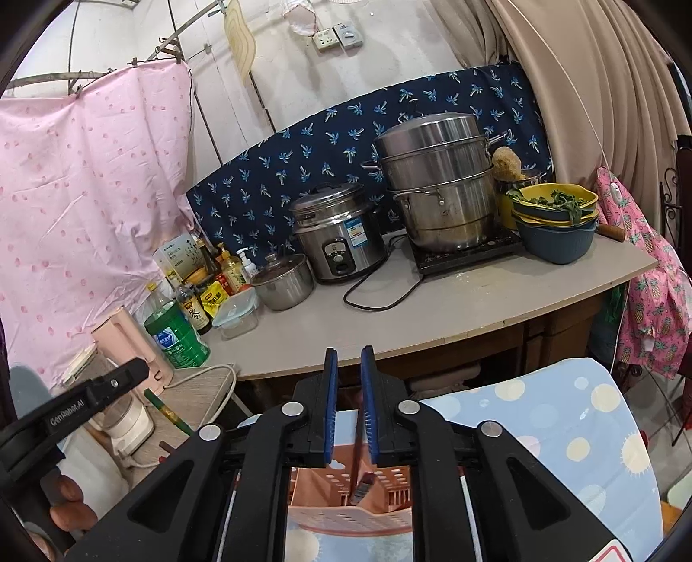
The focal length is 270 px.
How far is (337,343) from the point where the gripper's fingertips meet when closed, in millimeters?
424

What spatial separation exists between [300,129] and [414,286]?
670mm

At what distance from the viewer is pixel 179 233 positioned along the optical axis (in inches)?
38.27

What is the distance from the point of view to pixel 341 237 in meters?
0.708

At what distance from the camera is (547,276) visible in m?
0.460

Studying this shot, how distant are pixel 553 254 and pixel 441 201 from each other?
29.1 centimetres

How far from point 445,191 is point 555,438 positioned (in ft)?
1.652

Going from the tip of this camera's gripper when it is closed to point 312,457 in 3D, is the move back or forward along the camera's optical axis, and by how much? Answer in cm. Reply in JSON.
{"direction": "back", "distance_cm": 6.7}

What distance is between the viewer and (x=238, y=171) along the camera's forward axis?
908 millimetres

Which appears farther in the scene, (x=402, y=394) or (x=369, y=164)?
(x=369, y=164)

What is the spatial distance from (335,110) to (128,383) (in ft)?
3.070

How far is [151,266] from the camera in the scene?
815mm

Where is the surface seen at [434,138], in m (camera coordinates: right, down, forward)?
(0.180, -0.317, 0.475)

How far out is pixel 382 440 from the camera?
6.5 cm

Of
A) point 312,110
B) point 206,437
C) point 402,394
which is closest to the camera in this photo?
point 206,437

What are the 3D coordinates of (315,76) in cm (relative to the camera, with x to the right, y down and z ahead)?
(-12.6, -83.7, 79.5)

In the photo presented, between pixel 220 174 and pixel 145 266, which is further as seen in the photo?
pixel 220 174

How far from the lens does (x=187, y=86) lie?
772 millimetres

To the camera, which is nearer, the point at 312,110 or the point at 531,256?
the point at 531,256

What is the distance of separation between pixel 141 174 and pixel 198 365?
72.3 cm

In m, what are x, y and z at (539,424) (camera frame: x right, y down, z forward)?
(0.254, 0.178, 0.254)

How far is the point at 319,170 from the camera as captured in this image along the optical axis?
882 mm

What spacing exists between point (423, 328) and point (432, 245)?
0.243 metres

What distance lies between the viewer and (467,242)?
0.589 meters

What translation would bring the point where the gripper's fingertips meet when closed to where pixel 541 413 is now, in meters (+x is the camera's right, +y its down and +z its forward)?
(0.263, 0.131, 0.137)

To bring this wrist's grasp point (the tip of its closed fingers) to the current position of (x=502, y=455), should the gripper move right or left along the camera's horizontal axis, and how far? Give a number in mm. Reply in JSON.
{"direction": "right", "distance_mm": 38}

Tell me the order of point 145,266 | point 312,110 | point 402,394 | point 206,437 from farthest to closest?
point 312,110
point 145,266
point 402,394
point 206,437
